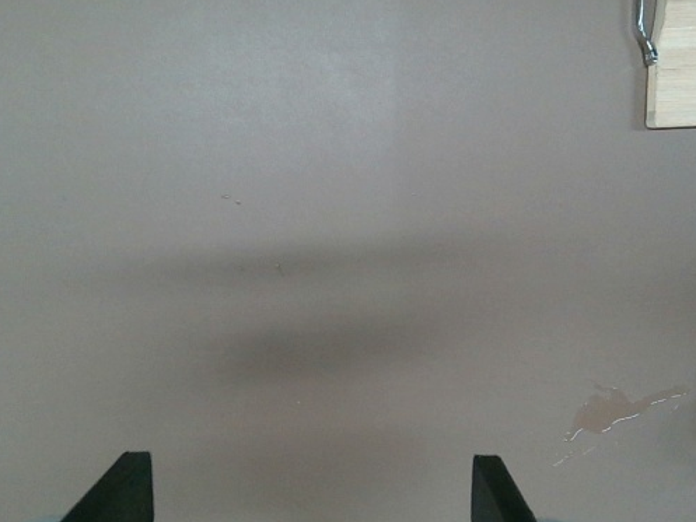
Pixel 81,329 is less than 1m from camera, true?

Yes

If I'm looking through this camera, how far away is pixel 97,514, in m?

Measured from the camera, pixel 97,514 is 0.118m away.

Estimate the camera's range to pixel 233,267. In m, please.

From the viewpoint of this photo, pixel 233,267 is 0.536m away.

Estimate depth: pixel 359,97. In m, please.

In this image, the depth of pixel 359,97 is roughly 0.513m.

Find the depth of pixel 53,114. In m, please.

The range from the camera to pixel 53,114 is 0.496m.

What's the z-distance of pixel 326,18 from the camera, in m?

Pixel 326,18 sits 0.497m from the camera.

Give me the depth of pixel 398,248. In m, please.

The scene depth at pixel 398,248 is 0.545m.

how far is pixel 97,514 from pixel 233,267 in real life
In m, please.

The segment joining pixel 233,267 and pixel 97,514 has a length of 0.425m.

